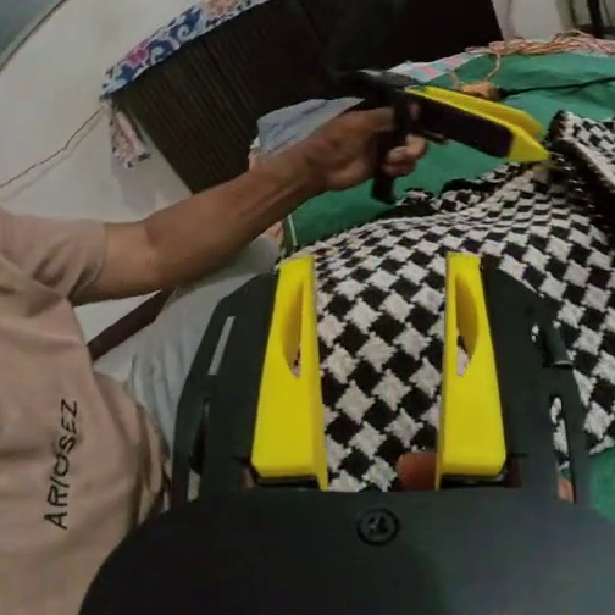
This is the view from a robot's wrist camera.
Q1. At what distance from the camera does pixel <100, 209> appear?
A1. approximately 147.3 centimetres

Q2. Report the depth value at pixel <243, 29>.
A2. approximately 97.7 centimetres

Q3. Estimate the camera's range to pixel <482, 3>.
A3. approximately 89.1 centimetres

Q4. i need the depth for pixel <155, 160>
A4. approximately 137.2 centimetres

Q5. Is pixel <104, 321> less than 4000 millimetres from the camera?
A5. yes

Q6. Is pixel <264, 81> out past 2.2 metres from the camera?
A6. no

